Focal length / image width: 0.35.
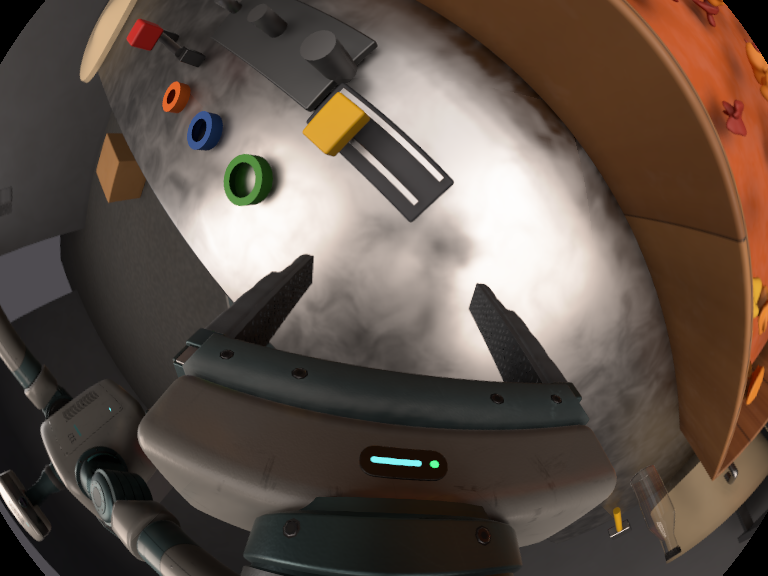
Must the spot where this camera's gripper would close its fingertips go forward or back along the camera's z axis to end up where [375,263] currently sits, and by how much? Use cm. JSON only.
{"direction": "forward", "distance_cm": 8.5}

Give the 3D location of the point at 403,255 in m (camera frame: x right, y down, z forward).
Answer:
(0.021, -0.035, 0.283)

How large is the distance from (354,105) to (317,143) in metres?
0.045

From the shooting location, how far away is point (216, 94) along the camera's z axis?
25.8 centimetres

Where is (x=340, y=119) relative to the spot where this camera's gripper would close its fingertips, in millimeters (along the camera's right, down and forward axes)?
(-44, -136, -18)

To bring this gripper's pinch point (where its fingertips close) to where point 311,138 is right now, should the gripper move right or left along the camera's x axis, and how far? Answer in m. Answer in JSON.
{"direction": "left", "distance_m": 0.070}

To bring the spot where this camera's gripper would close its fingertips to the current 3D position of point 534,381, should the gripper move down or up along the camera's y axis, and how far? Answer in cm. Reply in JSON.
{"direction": "down", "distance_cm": 4.6}

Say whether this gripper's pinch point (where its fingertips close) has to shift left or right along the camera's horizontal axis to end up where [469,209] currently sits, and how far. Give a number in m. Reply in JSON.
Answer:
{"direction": "right", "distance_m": 0.079}

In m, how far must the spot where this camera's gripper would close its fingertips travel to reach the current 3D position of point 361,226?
0.102

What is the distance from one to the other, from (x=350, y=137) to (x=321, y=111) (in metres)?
0.036

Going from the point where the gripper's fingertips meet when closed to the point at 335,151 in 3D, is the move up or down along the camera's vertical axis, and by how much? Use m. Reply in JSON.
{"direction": "up", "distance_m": 0.116}

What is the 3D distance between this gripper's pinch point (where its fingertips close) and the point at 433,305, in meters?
0.101

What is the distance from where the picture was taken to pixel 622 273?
0.758ft

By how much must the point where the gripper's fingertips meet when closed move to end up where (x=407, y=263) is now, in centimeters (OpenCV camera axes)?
(1.7, -2.2, 7.7)

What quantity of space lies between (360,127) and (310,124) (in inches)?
1.73

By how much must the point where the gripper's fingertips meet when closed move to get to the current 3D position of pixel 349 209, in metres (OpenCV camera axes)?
(-0.045, -0.081, 0.071)

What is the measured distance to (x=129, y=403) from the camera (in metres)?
0.370

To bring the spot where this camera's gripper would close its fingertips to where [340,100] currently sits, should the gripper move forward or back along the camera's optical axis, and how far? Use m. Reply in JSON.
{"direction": "back", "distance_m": 0.023}

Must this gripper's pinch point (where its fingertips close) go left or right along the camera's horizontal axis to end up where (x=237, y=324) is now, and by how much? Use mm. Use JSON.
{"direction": "left", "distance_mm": 70}

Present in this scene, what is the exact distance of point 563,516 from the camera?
1.55 inches
